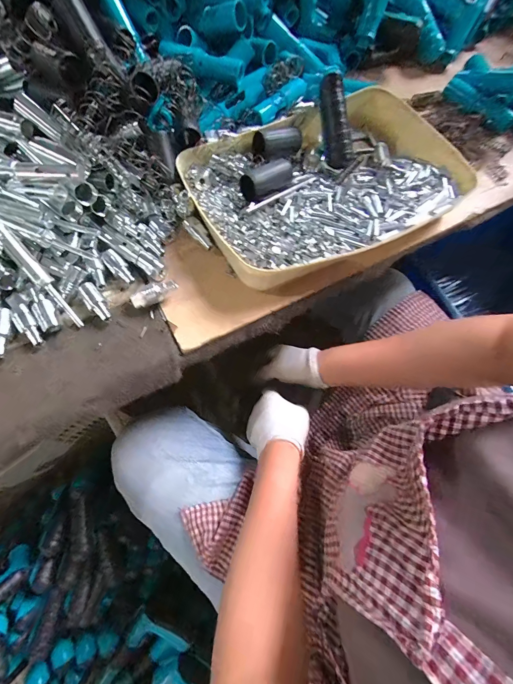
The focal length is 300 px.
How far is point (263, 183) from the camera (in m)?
0.346
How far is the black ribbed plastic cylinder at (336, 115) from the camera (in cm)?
39.4
